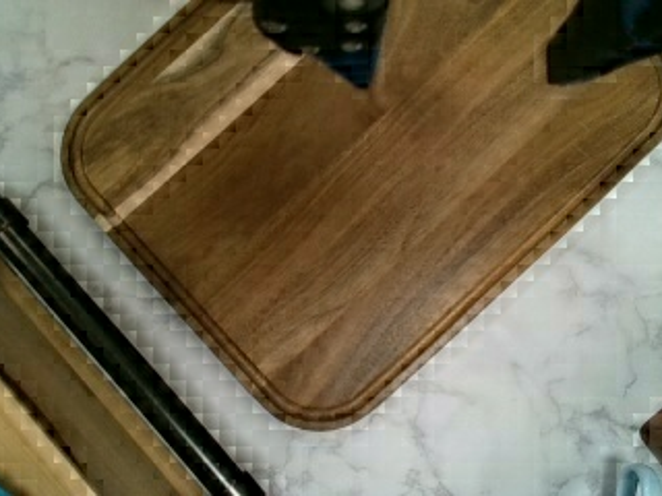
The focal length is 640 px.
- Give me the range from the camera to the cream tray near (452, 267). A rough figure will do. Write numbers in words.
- Not visible
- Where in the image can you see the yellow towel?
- Not in the image
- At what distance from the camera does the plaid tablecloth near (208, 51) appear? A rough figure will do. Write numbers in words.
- Not visible
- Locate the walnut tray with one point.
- (354, 226)
